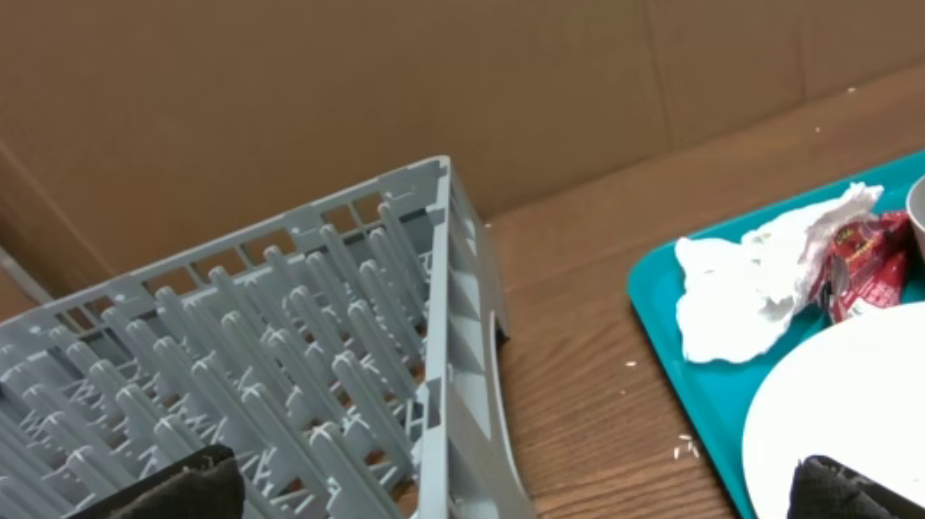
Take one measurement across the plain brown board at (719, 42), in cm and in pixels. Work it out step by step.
True size ≈ 14.3 cm
Edges: (656, 52), (797, 31)
Size in pixels = sqrt((797 - 656)^2 + (52 - 31)^2) = 143 px
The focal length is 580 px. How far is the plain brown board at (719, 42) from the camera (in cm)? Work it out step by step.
Distance = focal length * true size / size in pixels = 580 * 14.3 / 143 = 58.0 cm
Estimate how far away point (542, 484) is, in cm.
30.4
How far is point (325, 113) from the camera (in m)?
0.564
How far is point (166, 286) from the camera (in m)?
0.541
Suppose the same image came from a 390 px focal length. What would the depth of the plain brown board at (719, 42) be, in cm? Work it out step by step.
Distance = focal length * true size / size in pixels = 390 * 14.3 / 143 = 39.0 cm
